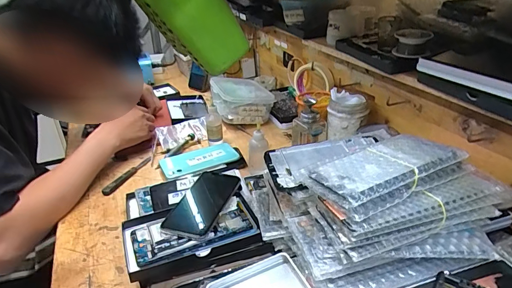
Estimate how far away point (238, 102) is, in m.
0.857
